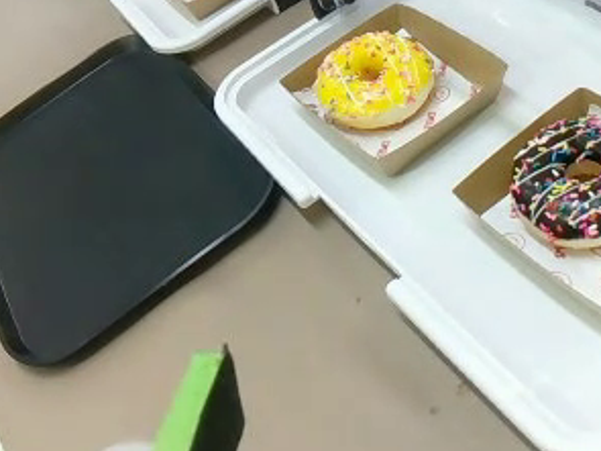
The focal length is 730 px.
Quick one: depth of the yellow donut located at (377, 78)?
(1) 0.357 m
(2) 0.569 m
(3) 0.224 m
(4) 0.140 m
(2)
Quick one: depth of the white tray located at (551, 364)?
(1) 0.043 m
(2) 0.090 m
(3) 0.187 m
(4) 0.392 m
(4)
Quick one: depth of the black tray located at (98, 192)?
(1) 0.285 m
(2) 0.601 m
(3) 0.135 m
(2)
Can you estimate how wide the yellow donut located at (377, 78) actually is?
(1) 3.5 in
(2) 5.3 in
(1)
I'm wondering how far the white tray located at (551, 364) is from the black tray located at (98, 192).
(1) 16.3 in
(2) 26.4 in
(1)
